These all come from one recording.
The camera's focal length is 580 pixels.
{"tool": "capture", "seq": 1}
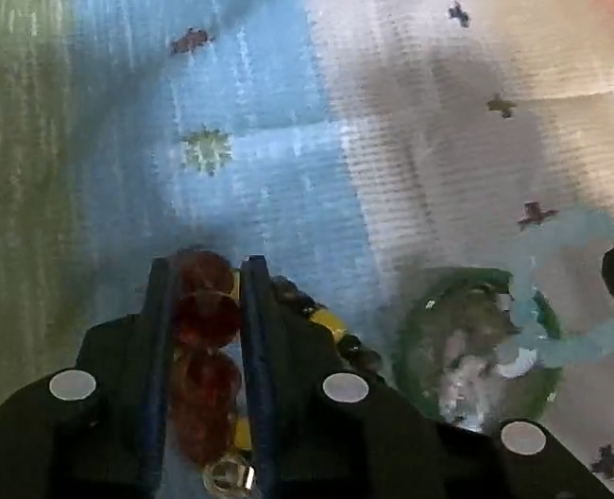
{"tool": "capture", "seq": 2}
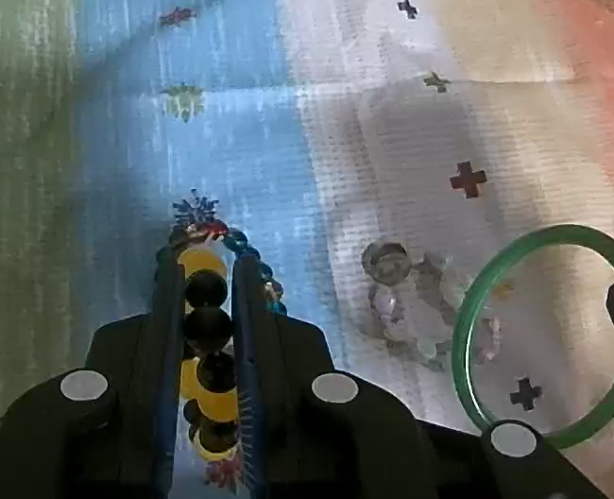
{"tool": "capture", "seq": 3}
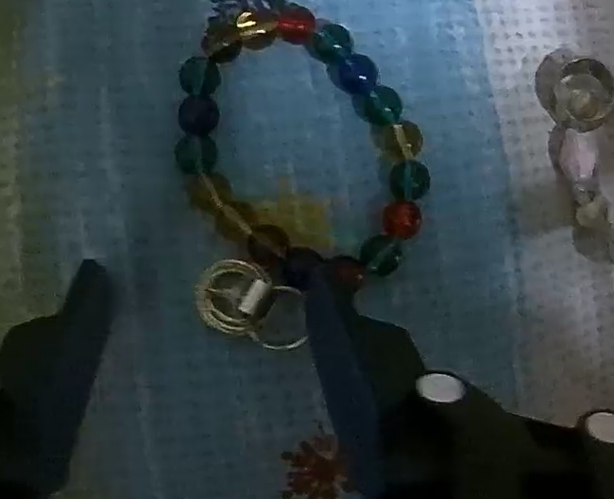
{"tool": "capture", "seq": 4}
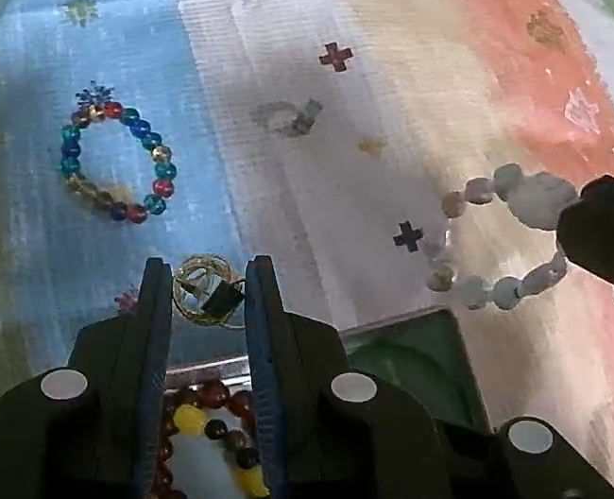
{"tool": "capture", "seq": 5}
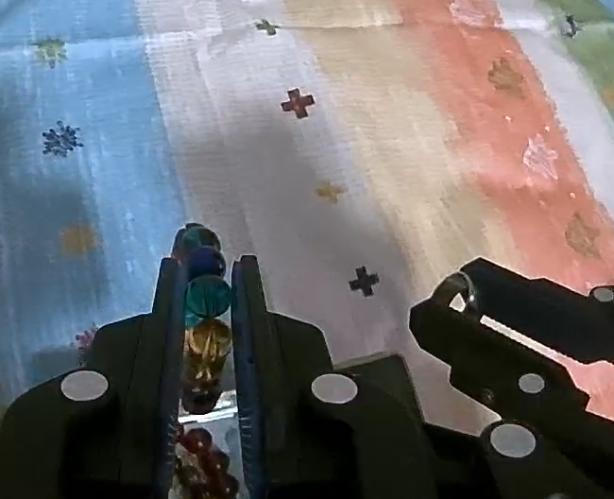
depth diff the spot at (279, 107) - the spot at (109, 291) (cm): 6.9
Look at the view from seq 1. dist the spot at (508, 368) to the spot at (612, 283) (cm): 7.4
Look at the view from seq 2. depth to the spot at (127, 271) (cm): 24.7
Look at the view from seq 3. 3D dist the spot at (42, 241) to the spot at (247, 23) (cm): 6.9
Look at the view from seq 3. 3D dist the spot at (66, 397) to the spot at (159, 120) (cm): 6.7
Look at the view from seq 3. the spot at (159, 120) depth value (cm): 12.4
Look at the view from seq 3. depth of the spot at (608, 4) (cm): 15.0
